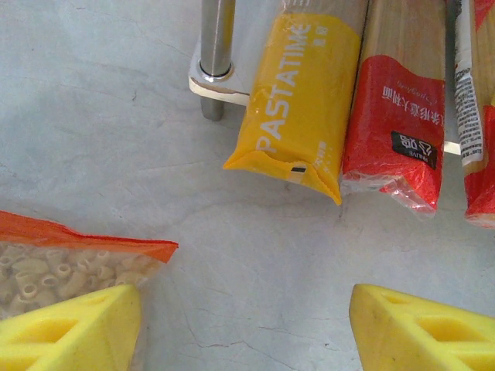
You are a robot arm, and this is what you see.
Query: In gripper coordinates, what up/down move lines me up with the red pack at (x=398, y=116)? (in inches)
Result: In gripper coordinates, the vertical correction needed to align with the red pack at (x=398, y=116) is 0.9 in up.
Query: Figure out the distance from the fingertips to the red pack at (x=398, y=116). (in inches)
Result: Around 7.5 in to the red pack at (x=398, y=116).
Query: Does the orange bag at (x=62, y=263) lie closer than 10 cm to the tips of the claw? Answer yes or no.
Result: No.
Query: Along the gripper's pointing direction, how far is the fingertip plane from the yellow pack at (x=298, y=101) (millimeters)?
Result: Estimated 148 mm.
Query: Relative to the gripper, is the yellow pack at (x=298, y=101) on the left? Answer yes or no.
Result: No.
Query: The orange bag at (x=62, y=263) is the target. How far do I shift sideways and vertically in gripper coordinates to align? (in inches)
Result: To center the orange bag at (x=62, y=263) on the tool axis, the gripper moves 4.9 in to the left and 2.6 in down.
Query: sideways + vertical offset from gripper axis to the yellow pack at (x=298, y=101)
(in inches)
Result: Move the gripper 1.5 in to the right and 1.3 in up.
